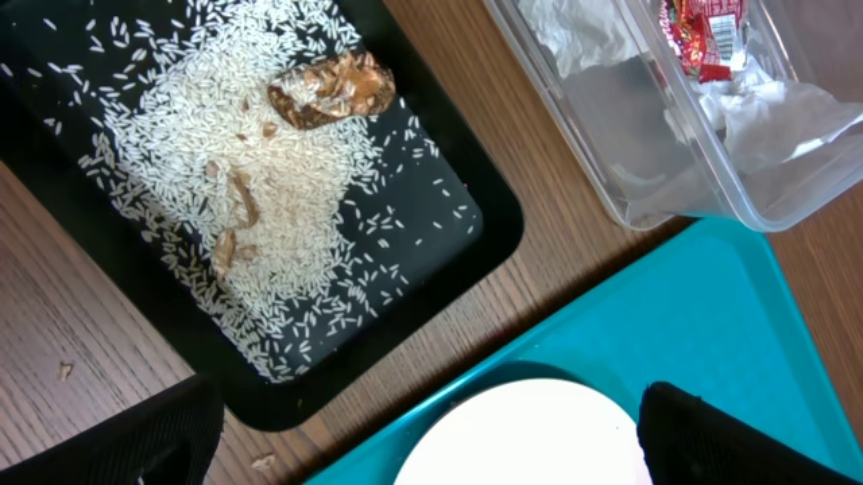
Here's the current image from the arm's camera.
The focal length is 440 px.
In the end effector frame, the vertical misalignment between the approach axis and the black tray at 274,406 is 0.115m down.
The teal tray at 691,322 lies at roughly 0.318m from the camera.
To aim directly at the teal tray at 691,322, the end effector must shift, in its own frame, down.
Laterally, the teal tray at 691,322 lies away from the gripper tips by 0.188m to the right.
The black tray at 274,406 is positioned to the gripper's left.
